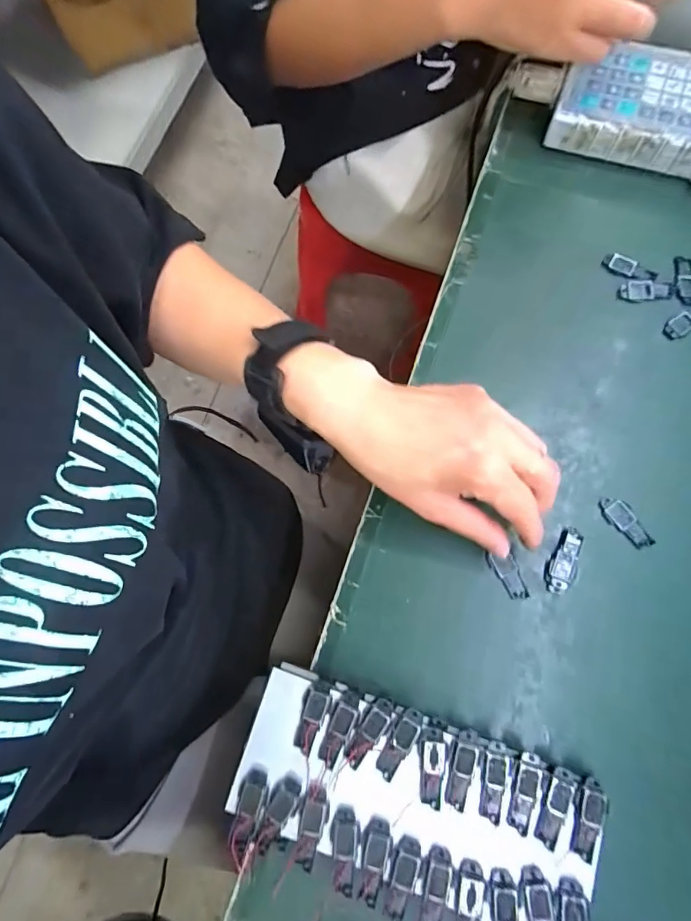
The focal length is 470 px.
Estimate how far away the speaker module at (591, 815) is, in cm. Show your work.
Endpoints: (597, 782), (582, 859)
Real size: about 4.3 cm
Size in the image = sqrt((597 - 582)^2 + (859 - 782)^2) = 78 px
Distance = focal length * real size / size in the image = 470 * 4.3 / 78 = 25.9 cm
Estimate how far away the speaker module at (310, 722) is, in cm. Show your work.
Endpoints: (324, 682), (297, 747)
Real size: about 4.2 cm
Size in the image = sqrt((324 - 297)^2 + (747 - 682)^2) = 70 px
Distance = focal length * real size / size in the image = 470 * 4.2 / 70 = 28.2 cm
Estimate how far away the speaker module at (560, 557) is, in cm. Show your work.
Endpoints: (570, 527), (555, 594)
Real size: about 4.5 cm
Size in the image = sqrt((570 - 555)^2 + (594 - 527)^2) = 69 px
Distance = focal length * real size / size in the image = 470 * 4.5 / 69 = 30.7 cm
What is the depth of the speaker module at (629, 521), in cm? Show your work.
Endpoints: (603, 499), (650, 547)
Real size: about 4.5 cm
Size in the image = sqrt((650 - 603)^2 + (547 - 499)^2) = 67 px
Distance = focal length * real size / size in the image = 470 * 4.5 / 67 = 31.6 cm
